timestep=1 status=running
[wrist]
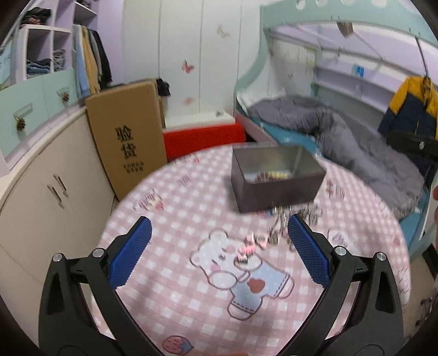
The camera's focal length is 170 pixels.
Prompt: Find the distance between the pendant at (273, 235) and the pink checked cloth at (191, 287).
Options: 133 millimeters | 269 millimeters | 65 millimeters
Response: 133 millimeters

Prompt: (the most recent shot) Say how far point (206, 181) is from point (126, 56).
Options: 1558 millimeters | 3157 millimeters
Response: 1558 millimeters

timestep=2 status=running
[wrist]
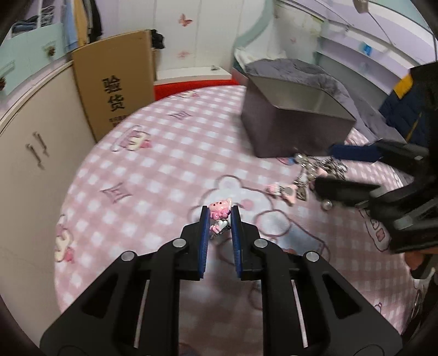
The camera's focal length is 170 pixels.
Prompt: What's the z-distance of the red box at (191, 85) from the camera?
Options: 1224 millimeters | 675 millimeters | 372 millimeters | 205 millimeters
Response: 1224 millimeters

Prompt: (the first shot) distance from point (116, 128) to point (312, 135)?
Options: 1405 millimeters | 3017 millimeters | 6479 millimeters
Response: 1405 millimeters

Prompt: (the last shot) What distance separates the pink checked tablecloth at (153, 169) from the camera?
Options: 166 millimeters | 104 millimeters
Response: 166 millimeters

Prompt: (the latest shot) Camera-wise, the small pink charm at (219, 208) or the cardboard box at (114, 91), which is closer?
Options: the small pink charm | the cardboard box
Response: the small pink charm

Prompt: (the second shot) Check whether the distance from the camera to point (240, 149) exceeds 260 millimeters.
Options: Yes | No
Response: No

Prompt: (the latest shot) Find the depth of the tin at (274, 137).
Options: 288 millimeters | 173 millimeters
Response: 173 millimeters

